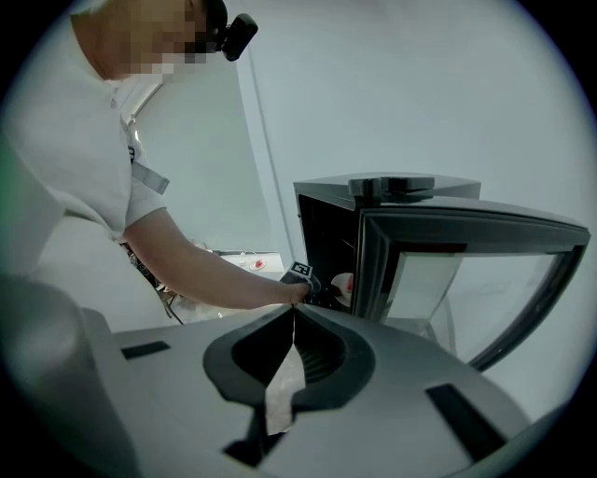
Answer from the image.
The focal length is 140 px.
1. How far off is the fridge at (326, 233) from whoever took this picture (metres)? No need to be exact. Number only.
0.50
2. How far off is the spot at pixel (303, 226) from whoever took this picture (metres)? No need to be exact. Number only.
0.47
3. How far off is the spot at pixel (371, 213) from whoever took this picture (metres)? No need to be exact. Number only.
0.08
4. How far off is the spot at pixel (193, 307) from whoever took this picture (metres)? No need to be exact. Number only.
1.38
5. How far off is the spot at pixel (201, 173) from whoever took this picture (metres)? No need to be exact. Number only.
1.02
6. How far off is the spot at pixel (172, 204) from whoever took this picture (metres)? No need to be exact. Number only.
1.31
